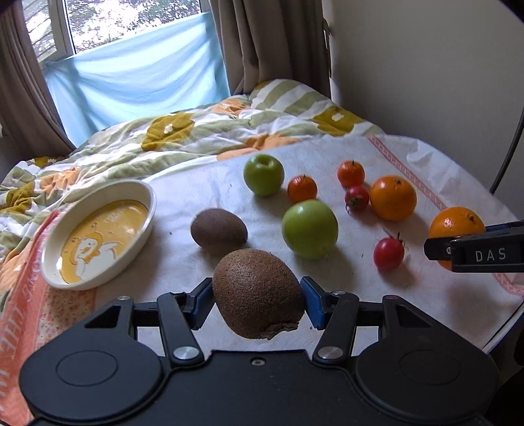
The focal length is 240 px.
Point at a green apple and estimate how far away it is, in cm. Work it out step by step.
Location: (310, 225)
Edges: (289, 208), (331, 249)
Span in pixels = √((331 − 289)² + (249 − 208)²) = 59 px
Actual span ≈ 5.6 cm
Depth = focal length × actual span ÷ span in pixels = 240 × 5.6 ÷ 59 = 22.8 cm
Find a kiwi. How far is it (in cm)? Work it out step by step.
Location: (259, 296)
Edges: (218, 308), (296, 278)
Span in pixels = √((296 − 218)² + (308 − 278)²) = 84 px
Actual span ≈ 4.5 cm
Depth = focal length × actual span ÷ span in pixels = 240 × 4.5 ÷ 84 = 12.9 cm
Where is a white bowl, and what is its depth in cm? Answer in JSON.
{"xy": [122, 190], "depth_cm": 34.3}
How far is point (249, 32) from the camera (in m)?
0.944
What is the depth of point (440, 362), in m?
0.046
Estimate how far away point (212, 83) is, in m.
1.352
